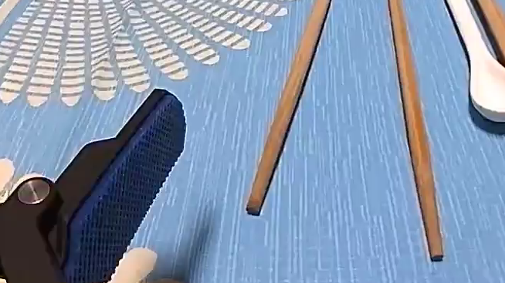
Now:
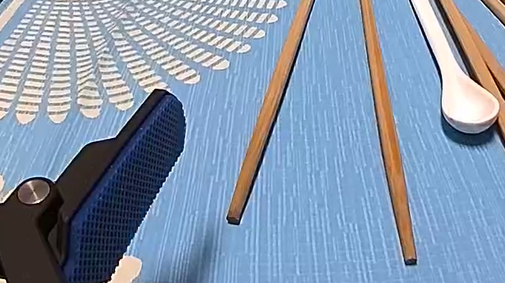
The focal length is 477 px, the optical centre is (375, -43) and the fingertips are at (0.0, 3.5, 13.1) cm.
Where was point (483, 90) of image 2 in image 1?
out of view
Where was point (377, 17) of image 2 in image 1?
out of view
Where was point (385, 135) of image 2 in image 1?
[411, 122]
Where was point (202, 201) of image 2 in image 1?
[220, 190]
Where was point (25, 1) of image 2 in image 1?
out of view
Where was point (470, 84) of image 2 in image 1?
[499, 69]
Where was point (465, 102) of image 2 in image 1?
[493, 88]
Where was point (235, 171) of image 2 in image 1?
[254, 159]
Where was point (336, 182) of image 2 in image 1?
[359, 171]
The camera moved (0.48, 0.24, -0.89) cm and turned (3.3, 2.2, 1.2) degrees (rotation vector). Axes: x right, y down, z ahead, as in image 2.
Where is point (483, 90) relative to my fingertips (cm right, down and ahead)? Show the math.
Same point in image 1: out of view, so can't triangulate
Depth ≈ 19.9 cm
Right of the camera ≈ 4.7 cm
Down from the camera ≈ 5.8 cm
Offset = (right, down, depth) − fingertips = (4.7, 5.8, 19.9) − (0.0, 3.5, 13.1) = (4.7, 2.3, 6.8) cm
Between the fingers? no
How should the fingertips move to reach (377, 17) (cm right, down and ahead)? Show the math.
Same point in image 1: out of view, so can't triangulate
Depth ≈ 27.0 cm
Right of the camera = (x − centre x) × depth / focal length = (377 − 375) × 27.0 / 477 = 0.1 cm
Down from the camera = (y − centre y) × depth / focal length = (17 − (-43)) × 27.0 / 477 = 3.4 cm
Offset = (right, down, depth) − fingertips = (0.1, 3.4, 27.0) − (0.0, 3.5, 13.1) = (0.1, -0.1, 13.9) cm
Between the fingers? no
